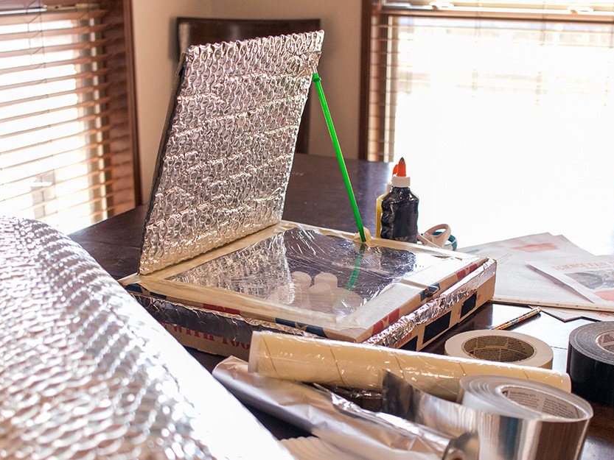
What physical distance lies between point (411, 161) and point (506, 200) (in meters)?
1.73

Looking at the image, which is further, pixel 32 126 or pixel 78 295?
pixel 32 126

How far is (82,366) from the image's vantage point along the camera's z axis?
389 millimetres

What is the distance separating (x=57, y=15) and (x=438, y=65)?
5.63ft

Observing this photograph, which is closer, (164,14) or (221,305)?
(221,305)

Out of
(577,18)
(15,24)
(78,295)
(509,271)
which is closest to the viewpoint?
(78,295)

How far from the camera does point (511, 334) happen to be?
0.86 m

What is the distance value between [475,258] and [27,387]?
840mm

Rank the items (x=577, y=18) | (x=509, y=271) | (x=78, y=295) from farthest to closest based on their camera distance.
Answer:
(x=577, y=18) > (x=509, y=271) > (x=78, y=295)

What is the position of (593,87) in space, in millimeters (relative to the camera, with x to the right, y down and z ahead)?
(1249, -623, 3103)

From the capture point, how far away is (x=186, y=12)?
11.3ft

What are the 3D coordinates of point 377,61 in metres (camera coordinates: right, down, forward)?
(0.34, -0.82, 3.45)

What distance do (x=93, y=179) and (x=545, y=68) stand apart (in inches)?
81.5

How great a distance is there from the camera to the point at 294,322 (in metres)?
0.86

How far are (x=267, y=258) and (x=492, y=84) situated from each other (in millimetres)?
2478

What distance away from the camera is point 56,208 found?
115 inches

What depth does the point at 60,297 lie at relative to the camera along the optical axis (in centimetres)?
48

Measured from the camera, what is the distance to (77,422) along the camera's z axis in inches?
13.5

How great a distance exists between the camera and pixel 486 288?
3.66 ft

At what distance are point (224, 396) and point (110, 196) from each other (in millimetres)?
2931

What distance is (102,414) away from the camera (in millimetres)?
353

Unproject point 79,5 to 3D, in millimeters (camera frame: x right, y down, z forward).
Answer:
(-929, -917, 2868)

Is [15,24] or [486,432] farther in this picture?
[15,24]
